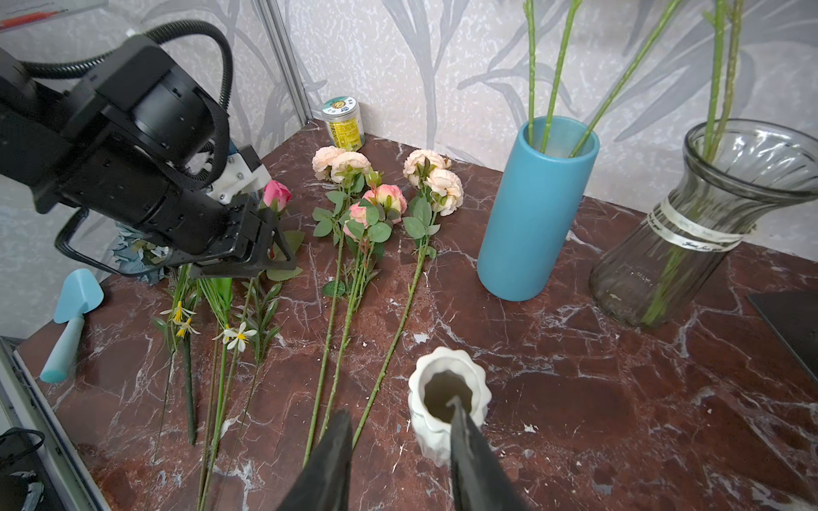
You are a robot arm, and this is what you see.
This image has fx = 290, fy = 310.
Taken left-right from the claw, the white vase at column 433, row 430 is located two centimetres right.
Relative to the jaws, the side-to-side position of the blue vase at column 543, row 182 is thirteen centimetres right.
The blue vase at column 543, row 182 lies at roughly twenty-seven centimetres from the camera.
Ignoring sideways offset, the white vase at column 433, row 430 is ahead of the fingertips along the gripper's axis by five centimetres.
